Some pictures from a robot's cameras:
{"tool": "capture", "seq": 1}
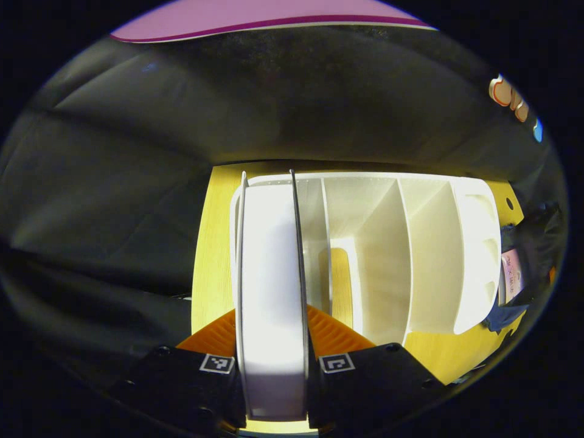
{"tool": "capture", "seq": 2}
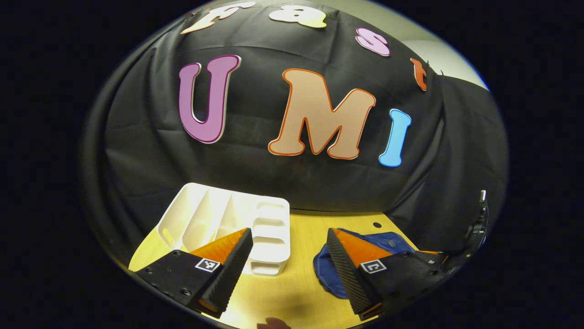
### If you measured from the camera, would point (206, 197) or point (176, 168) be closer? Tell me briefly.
Point (206, 197).

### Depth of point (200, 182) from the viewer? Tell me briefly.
Its depth is about 489 mm.

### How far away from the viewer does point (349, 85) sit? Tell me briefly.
The camera is 381 mm from point (349, 85).

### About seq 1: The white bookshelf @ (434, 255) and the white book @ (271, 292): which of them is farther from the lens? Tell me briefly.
The white bookshelf, I'd say.

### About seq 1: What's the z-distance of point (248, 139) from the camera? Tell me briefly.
Somewhere near 228 mm.

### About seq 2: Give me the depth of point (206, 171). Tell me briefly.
459 mm or so.

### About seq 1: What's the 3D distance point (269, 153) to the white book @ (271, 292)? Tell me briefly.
Close to 233 mm.

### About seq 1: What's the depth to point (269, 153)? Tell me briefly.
270 mm, roughly.

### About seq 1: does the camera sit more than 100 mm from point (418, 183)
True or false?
true

